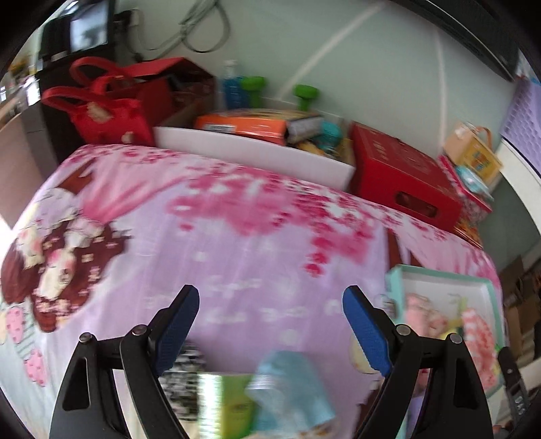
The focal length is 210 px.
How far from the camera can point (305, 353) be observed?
0.598ft

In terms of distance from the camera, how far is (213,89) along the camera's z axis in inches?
20.88

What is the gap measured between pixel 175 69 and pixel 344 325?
2.212 feet

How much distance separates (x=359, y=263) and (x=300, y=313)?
0.365 ft

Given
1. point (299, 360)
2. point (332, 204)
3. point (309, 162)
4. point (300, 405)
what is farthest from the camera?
point (309, 162)

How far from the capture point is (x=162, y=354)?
61 mm

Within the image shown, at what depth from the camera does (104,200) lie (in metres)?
0.256

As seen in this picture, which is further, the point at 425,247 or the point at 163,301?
the point at 425,247

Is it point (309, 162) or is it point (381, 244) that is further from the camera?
point (309, 162)

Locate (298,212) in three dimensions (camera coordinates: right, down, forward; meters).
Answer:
(0.043, -0.029, 0.300)

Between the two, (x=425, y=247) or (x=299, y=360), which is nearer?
(x=299, y=360)

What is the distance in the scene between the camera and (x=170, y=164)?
1.085 feet

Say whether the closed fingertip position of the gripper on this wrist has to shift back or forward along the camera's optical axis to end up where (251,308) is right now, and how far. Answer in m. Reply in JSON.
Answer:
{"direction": "forward", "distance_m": 0.076}

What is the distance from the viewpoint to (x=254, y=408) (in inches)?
5.24

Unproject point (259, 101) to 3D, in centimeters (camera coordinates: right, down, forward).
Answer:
(-2.9, -38.0, 51.5)

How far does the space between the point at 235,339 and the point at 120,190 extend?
289 millimetres

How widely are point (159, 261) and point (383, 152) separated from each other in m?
0.494

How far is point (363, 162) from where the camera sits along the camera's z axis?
1.324ft

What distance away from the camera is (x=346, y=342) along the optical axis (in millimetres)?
193

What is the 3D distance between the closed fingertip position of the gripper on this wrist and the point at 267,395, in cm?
8.1

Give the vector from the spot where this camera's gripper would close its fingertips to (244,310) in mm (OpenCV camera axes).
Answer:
(-25, 47, 73)

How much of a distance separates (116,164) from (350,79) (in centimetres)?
63.0

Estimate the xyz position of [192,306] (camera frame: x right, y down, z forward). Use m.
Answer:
(-0.040, 0.039, 0.098)

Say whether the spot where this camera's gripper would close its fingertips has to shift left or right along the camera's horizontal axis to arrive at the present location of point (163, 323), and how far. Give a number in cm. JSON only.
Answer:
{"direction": "left", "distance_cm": 4.4}

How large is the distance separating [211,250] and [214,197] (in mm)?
90

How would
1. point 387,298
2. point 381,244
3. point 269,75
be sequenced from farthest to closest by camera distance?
1. point 269,75
2. point 381,244
3. point 387,298

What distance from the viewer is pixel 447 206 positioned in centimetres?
38.3
